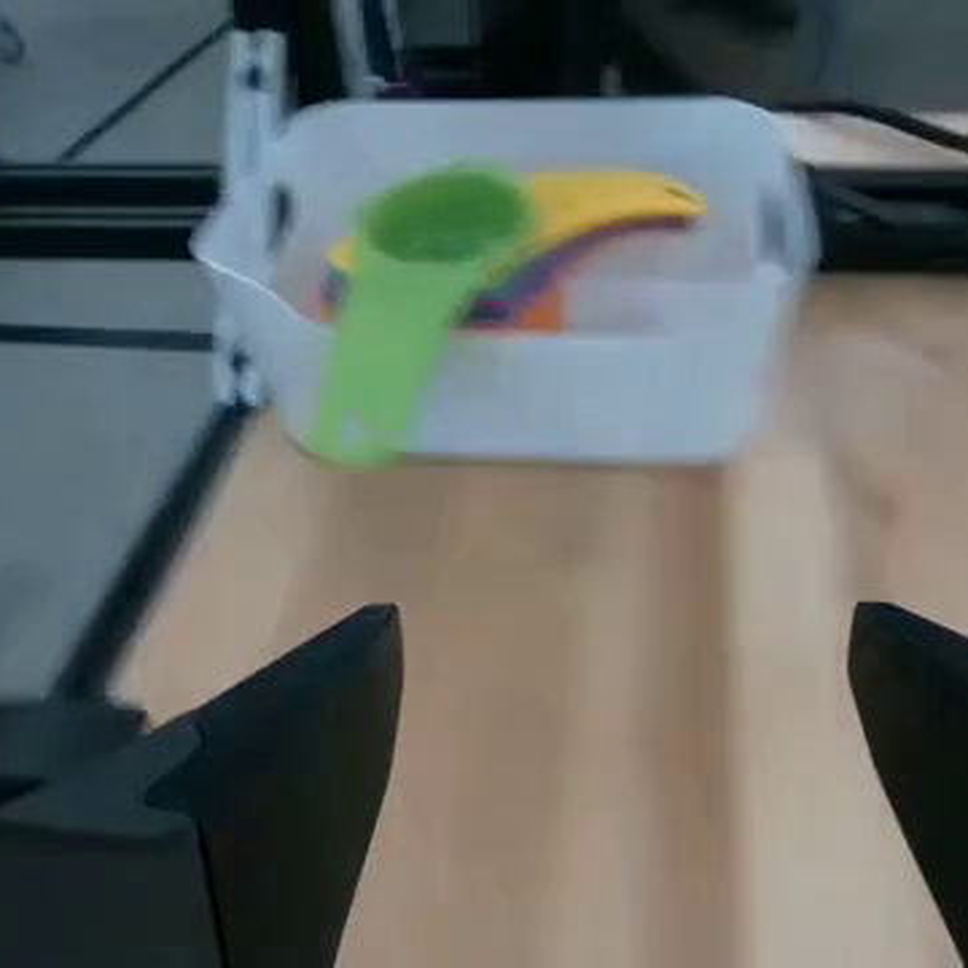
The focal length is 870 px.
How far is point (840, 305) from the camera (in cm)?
37.0
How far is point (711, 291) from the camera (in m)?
0.262
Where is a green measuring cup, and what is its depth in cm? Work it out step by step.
Position in the image: (447, 227)
Opposite edges: (309, 446), (483, 168)
Size in the image = sqrt((483 - 309)**2 + (446 - 168)**2) = 328 px
Physical size ~ 11.6 cm
Distance from the camera = focal length * physical size / size in the image = 870 * 11.6 / 328 = 30.8 cm
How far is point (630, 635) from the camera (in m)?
0.255
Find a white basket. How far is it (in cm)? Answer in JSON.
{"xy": [638, 388], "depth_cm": 28.1}
